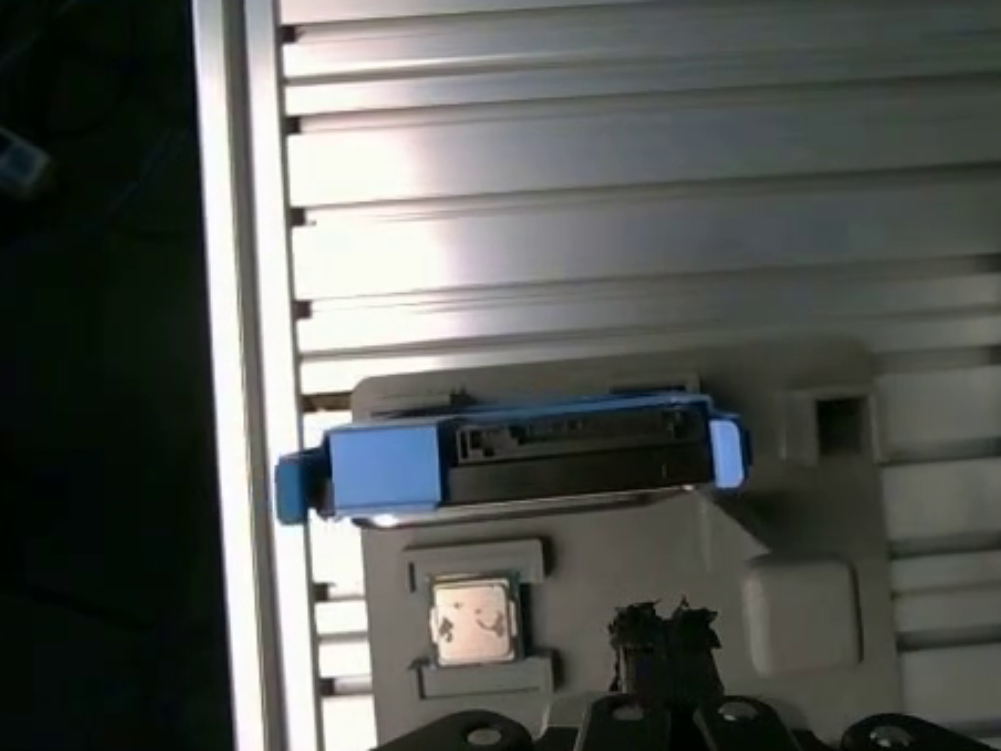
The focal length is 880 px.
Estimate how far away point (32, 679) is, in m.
1.136
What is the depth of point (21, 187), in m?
1.143
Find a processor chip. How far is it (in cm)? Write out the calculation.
Pixel: (475, 610)
Edge pixels: (430, 623), (516, 618)
Size in pixels = sqrt((516 - 430)**2 + (623 - 618)**2) = 86 px
True size ~ 3.4 cm
Depth = focal length * true size / size in pixels = 880 * 3.4 / 86 = 34.8 cm
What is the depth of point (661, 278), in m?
0.370
